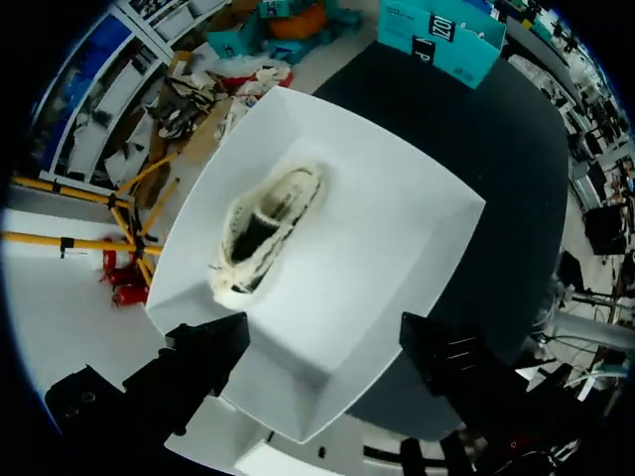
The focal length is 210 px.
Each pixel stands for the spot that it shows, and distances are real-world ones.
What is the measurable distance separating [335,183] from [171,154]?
1668 millimetres

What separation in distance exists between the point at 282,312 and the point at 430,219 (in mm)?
293

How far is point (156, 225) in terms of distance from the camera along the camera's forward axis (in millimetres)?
1274

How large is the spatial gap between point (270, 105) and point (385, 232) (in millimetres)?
258

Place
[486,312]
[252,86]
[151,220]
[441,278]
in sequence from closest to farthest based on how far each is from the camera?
[441,278]
[486,312]
[151,220]
[252,86]

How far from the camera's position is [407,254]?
0.319 meters

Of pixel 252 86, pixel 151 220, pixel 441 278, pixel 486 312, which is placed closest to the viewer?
pixel 441 278

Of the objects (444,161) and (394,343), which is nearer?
(394,343)

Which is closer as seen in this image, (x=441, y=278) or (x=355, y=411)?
(x=441, y=278)

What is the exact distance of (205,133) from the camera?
3.789 feet

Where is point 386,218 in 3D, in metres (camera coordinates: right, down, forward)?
(0.095, -0.044, 0.326)

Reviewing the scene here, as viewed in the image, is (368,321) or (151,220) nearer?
(368,321)

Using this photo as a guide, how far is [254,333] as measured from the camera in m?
0.343

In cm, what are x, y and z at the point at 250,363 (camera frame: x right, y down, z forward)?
(-12.7, 19.5, 29.2)

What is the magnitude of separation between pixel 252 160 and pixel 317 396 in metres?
0.400

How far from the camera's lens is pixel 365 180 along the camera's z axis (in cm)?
33.2

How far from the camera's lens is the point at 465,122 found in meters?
0.314

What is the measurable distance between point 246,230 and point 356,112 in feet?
0.973

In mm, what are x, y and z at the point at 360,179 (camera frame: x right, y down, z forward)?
(56, -109, 333)

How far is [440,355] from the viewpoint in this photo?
6.7 centimetres

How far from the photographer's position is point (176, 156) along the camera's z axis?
4.050 ft

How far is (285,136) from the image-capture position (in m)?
0.314

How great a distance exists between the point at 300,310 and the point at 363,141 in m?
0.275
